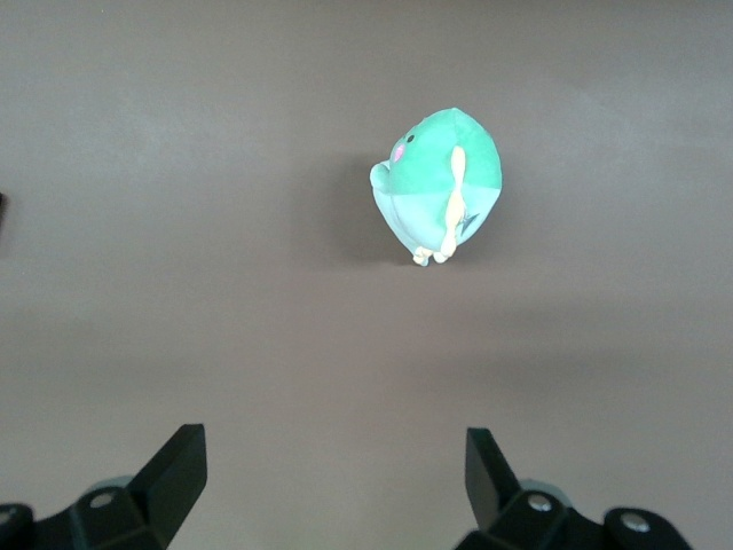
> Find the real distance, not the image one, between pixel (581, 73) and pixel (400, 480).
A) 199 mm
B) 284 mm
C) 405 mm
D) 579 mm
D
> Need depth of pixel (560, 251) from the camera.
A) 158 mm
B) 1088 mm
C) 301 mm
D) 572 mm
D
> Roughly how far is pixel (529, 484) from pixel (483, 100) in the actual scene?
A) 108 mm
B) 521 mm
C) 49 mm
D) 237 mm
B
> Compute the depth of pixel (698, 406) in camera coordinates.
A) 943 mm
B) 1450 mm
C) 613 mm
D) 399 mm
C
